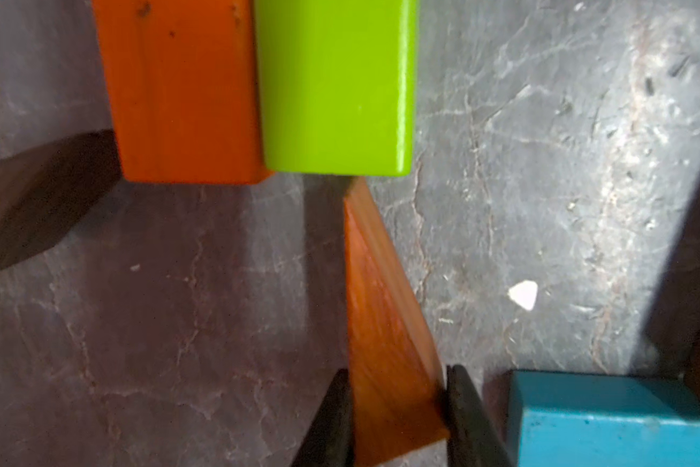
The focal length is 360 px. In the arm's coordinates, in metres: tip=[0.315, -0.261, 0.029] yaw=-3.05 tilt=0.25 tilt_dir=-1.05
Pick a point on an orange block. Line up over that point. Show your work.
Orange block: pixel (174, 29)
Going straight down, the gripper lands at: (400, 386)
Gap right in the image ≈ -0.041 m
Gap up in the image ≈ 0.081 m
Image right, in the arm's axes = (cos(yaw), sin(yaw)) = (cos(-3.05), sin(-3.05)) = (-0.996, -0.091)
Image up, in the arm's axes = (-sin(yaw), cos(yaw)) = (0.091, -0.996)
Move = gap right · image right + gap up · image up = -0.041 · (-0.996, -0.091) + 0.081 · (0.091, -0.996) = (0.048, -0.077) m
Target = tip + move = (0.315, -0.261) + (0.048, -0.077) = (0.363, -0.338) m
Distance to move = √(0.048² + (-0.077)²) = 0.091 m
Lined up to begin with (within 0.02 m)? 0.091 ≥ 0.02, so no
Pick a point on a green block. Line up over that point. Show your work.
Green block: pixel (340, 24)
Going straight down, the gripper lands at: (400, 386)
Gap right in the image ≈ -0.010 m
Gap up in the image ≈ 0.081 m
Image right, in the arm's axes = (cos(yaw), sin(yaw)) = (cos(-3.05), sin(-3.05)) = (-0.996, -0.091)
Image up, in the arm's axes = (-sin(yaw), cos(yaw)) = (0.091, -0.996)
Move = gap right · image right + gap up · image up = -0.010 · (-0.996, -0.091) + 0.081 · (0.091, -0.996) = (0.017, -0.080) m
Target = tip + move = (0.315, -0.261) + (0.017, -0.080) = (0.332, -0.341) m
Distance to move = √(0.017² + (-0.080)²) = 0.082 m
Lined up to begin with (within 0.02 m)? 0.082 ≥ 0.02, so no
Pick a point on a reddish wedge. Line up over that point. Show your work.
Reddish wedge: pixel (385, 336)
Going straight down, the gripper lands at: (400, 386)
Gap right in the image ≈ -0.002 m
Gap up in the image ≈ 0.023 m
Image right, in the arm's axes = (cos(yaw), sin(yaw)) = (cos(-3.05), sin(-3.05)) = (-0.996, -0.091)
Image up, in the arm's axes = (-sin(yaw), cos(yaw)) = (0.091, -0.996)
Move = gap right · image right + gap up · image up = -0.002 · (-0.996, -0.091) + 0.023 · (0.091, -0.996) = (0.004, -0.023) m
Target = tip + move = (0.315, -0.261) + (0.004, -0.023) = (0.319, -0.284) m
Distance to move = √(0.004² + (-0.023)²) = 0.023 m
Lined up to begin with (within 0.02 m)? 0.023 ≥ 0.02, so no
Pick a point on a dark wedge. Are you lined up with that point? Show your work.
Dark wedge: pixel (1, 207)
Going straight down, the gripper lands at: (400, 386)
Gap right in the image ≈ -0.088 m
Gap up in the image ≈ 0.047 m
Image right, in the arm's axes = (cos(yaw), sin(yaw)) = (cos(-3.05), sin(-3.05)) = (-0.996, -0.091)
Image up, in the arm's axes = (-sin(yaw), cos(yaw)) = (0.091, -0.996)
Move = gap right · image right + gap up · image up = -0.088 · (-0.996, -0.091) + 0.047 · (0.091, -0.996) = (0.092, -0.039) m
Target = tip + move = (0.315, -0.261) + (0.092, -0.039) = (0.407, -0.300) m
Distance to move = √(0.092² + (-0.039)²) = 0.100 m
Lined up (within 0.02 m)? 0.100 ≥ 0.02, so no
